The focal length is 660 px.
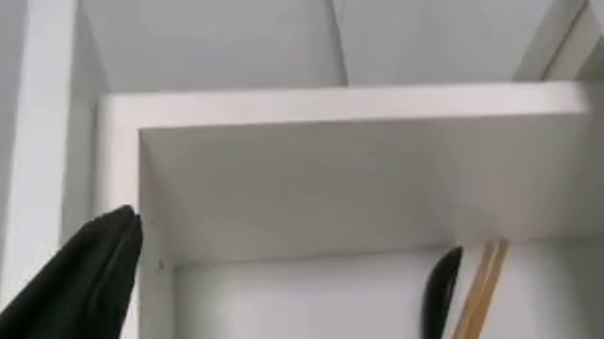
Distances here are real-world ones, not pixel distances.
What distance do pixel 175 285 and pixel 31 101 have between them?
150mm

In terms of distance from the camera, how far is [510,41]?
34.2cm

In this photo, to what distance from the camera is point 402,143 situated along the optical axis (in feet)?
0.993

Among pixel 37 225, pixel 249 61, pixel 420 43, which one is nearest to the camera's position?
pixel 37 225

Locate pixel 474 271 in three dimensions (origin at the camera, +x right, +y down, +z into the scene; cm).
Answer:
(10.6, 6.3, 38.9)

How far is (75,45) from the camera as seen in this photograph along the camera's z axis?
0.296m

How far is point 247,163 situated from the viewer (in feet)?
1.001

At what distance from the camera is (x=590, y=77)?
28.7 centimetres

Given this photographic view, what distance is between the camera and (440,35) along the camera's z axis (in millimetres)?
450

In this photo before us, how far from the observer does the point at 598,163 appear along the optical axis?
32.8 centimetres

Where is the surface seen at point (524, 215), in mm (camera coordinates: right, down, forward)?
(130, 27, 371)

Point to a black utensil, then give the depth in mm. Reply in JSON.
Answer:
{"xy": [436, 315], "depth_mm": 370}

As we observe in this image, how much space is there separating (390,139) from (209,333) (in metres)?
0.160

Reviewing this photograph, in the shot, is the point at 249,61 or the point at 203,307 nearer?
the point at 203,307

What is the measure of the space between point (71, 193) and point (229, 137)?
6.9 cm

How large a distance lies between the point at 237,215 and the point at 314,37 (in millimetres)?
717

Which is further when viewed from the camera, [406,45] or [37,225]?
[406,45]

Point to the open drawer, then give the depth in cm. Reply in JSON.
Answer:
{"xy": [312, 135], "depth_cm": 29.2}

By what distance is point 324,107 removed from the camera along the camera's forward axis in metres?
0.289
